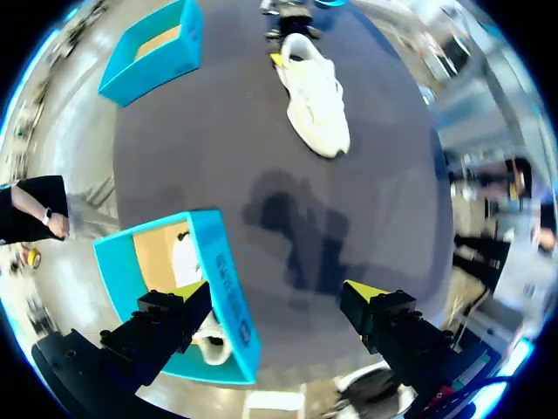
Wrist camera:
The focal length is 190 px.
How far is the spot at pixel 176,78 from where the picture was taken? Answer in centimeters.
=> ~36 cm
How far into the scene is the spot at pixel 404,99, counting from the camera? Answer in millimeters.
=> ~358 mm
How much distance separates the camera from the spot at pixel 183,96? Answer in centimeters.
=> ~37 cm
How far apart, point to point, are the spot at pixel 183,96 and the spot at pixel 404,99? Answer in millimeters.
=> ~611 mm
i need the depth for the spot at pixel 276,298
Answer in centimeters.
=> ~39 cm
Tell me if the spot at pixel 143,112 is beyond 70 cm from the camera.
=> No
